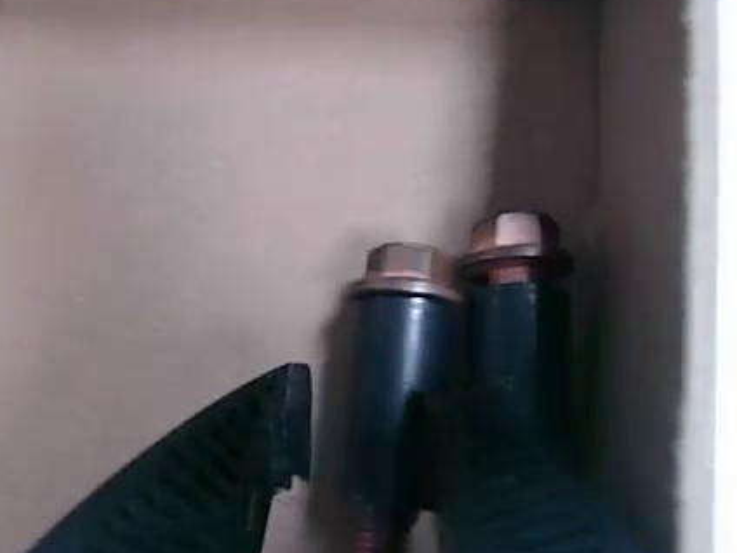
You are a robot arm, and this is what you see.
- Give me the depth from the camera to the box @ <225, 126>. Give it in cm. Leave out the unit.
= 16.3
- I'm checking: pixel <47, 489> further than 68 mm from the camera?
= Yep.
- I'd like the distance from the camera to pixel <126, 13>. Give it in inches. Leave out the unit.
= 6.8
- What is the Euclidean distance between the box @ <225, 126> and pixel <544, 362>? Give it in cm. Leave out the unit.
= 8.1
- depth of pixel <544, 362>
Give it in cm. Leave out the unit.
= 13.1
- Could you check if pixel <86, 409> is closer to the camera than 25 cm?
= Yep.
